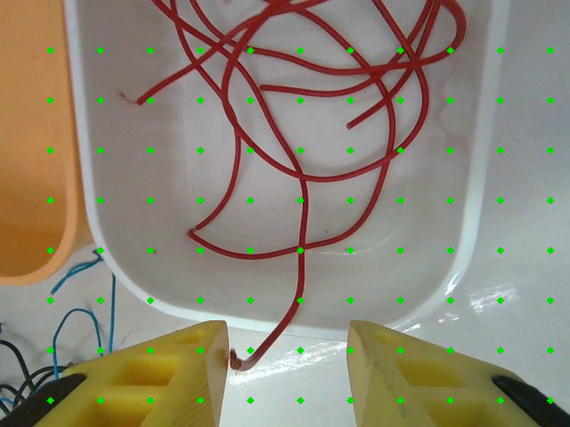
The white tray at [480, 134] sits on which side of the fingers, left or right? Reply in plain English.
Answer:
To bring the tool in line with the white tray at [480, 134], nudge it right.
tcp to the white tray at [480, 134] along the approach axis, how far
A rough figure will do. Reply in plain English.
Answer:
Only counting the approach direction, the white tray at [480, 134] is forward of the fingertip plane by 5 cm.
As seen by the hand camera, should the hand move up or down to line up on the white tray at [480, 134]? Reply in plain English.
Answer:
To aim directly at the white tray at [480, 134], the end effector must shift, in its own camera frame, up.
